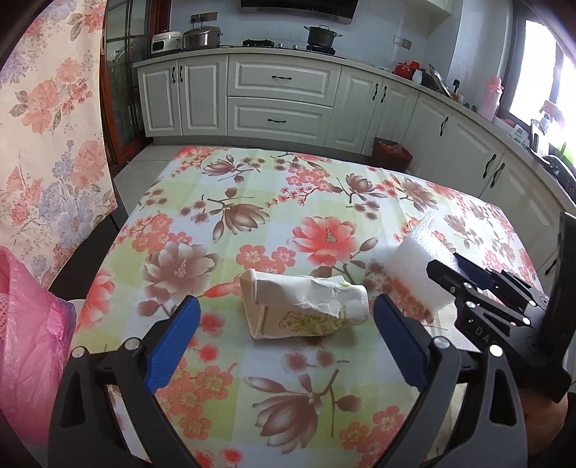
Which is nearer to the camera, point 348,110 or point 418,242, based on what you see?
point 418,242

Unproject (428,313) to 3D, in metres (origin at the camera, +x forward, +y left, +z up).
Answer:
(0.194, -0.153, -0.083)

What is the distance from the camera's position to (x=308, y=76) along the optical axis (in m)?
1.17

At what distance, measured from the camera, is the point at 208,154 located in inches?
13.61

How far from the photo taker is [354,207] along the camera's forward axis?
11.52 inches

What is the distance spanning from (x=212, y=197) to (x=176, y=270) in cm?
11.4

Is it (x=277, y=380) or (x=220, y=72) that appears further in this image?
(x=220, y=72)

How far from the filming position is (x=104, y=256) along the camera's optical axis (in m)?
0.50

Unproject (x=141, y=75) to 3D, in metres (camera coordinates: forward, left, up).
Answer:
(1.069, 1.107, 1.233)

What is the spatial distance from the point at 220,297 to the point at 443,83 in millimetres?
1711

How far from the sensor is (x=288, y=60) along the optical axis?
109.1 cm

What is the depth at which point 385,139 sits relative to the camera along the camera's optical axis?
144.0 cm

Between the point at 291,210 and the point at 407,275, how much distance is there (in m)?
0.16

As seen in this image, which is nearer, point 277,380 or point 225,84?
point 277,380

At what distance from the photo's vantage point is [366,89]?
1184mm

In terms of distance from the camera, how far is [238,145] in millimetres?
1592

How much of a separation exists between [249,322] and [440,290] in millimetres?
179
